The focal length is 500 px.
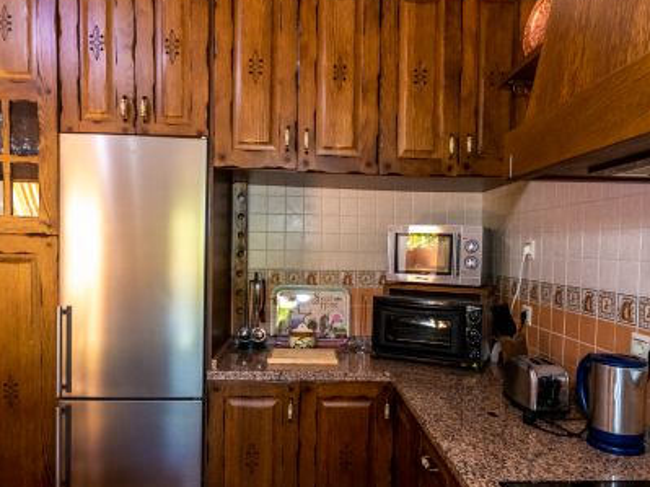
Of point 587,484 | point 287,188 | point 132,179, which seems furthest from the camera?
point 287,188

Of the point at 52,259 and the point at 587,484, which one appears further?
the point at 52,259

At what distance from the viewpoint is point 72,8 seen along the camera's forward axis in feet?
6.94

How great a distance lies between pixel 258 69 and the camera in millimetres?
2183

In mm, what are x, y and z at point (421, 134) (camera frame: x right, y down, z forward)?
(427, -480, 2231)

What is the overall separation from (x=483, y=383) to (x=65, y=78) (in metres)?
2.10

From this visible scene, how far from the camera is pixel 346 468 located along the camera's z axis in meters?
2.14

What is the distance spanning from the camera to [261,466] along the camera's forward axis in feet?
6.97

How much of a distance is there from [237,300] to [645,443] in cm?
189

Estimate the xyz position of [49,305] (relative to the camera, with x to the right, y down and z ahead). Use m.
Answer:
(-1.15, 0.26, 2.10)

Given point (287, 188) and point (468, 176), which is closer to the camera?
point (468, 176)

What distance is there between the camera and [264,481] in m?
2.12

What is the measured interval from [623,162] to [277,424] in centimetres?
168

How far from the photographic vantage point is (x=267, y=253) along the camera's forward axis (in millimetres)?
2715

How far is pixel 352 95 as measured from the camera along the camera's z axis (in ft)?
7.26

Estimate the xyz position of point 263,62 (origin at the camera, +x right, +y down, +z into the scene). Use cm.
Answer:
(-26, -77, 219)

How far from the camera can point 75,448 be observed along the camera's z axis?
6.62 ft

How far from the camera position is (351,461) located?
214cm

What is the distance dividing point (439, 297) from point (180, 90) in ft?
4.66

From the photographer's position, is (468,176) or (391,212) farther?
(391,212)

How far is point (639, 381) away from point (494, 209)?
1443mm

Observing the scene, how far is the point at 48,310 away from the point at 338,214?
1.44 metres

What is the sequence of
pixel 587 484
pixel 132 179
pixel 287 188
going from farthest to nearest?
pixel 287 188, pixel 132 179, pixel 587 484
